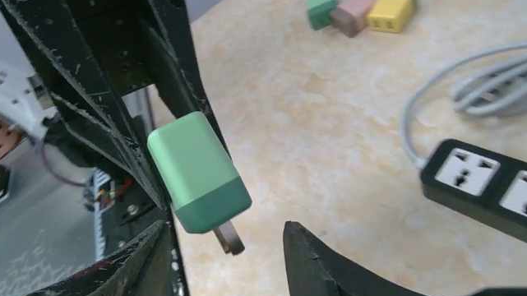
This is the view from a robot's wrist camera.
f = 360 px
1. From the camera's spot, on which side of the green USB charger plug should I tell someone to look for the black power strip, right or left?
right
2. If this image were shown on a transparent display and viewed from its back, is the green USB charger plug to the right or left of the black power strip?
right
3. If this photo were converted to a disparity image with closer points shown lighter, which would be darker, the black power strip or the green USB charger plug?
the black power strip
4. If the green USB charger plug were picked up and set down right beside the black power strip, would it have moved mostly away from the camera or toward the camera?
away from the camera
